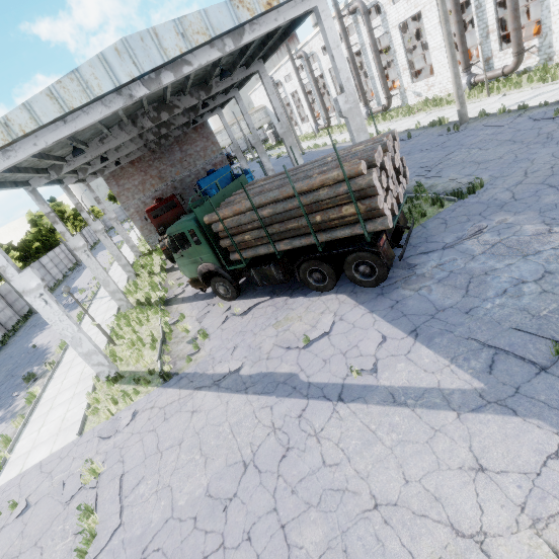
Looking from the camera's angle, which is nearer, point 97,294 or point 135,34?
point 135,34

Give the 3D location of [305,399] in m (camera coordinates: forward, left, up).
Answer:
(7.20, -0.56, -2.68)

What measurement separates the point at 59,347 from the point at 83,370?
15.8ft

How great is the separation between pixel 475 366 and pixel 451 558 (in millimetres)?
3206

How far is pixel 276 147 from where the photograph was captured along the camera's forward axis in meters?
60.0

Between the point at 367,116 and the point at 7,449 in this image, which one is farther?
the point at 367,116

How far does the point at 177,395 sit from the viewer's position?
9.36 metres

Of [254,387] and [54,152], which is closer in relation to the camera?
[254,387]

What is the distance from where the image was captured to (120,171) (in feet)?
92.1

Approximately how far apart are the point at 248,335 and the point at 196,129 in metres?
25.1

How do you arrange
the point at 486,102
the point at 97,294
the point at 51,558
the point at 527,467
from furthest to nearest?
the point at 97,294 → the point at 486,102 → the point at 51,558 → the point at 527,467

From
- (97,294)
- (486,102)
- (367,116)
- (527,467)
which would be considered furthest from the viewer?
(367,116)

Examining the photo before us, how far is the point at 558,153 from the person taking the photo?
1171 cm

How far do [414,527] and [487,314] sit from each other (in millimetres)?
4501

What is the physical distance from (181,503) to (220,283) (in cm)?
790

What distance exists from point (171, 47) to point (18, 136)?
5.02 m

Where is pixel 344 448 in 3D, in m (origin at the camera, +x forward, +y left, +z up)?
(5.86, -1.17, -3.05)

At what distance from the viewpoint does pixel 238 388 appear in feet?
27.8

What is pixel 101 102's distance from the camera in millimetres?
9553

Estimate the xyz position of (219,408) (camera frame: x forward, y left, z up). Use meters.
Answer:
(8.13, 1.55, -3.30)

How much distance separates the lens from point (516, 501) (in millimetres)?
4286

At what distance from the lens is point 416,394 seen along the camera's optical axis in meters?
6.18

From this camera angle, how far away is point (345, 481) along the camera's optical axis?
536cm
